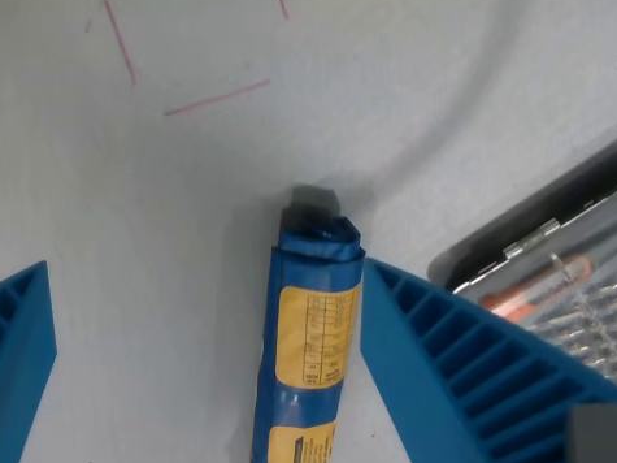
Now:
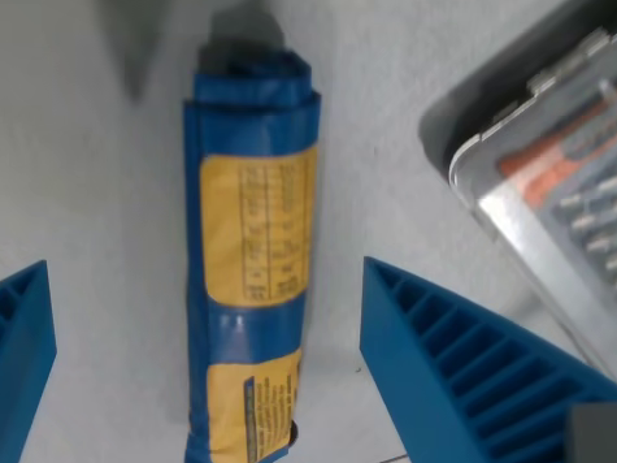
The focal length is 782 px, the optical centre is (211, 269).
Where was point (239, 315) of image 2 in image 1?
[297, 393]
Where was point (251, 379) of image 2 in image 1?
[301, 438]
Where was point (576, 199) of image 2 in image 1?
[534, 328]
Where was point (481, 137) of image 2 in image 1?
[470, 282]
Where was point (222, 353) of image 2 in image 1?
[282, 418]
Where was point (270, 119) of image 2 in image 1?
[331, 267]
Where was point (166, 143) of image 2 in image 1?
[253, 270]
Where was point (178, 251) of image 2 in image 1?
[252, 342]
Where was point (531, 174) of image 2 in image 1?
[503, 310]
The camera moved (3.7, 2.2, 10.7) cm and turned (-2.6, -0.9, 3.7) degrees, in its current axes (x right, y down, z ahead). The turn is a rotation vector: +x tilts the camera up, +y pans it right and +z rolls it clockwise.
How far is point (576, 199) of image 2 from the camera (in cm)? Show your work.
In image 1: (534, 328)
Lens distortion: small
Without the rotation = (534, 328) rotated by (2.6, 0.9, -3.7) degrees = (550, 271)
Shift in y = 271 − 199 = 72 px
Pixels from centre = 271 − 269 = 2 px
Depth = (focal length × move down − pixels from centre × move ahead) / shift = (782 × 2.2 − 2 × 10.7) / 72 = (1720.4 − 21.4) / 72 = 1699 / 72 = 23.6 cm
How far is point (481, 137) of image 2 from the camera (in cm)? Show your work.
In image 1: (470, 282)
Lens distortion: small
Without the rotation = (470, 282) rotated by (2.6, 0.9, -3.7) degrees = (483, 229)
Shift in y = 229 − 137 = 92 px
Pixels from centre = 229 − 269 = -40 px
Depth = (focal length × move down − pixels from centre × move ahead) / shift = (782 × 2.2 − (-40) × 10.7) / 92 = (1720.4 − (-428)) / 92 = 2148.4 / 92 = 23.4 cm
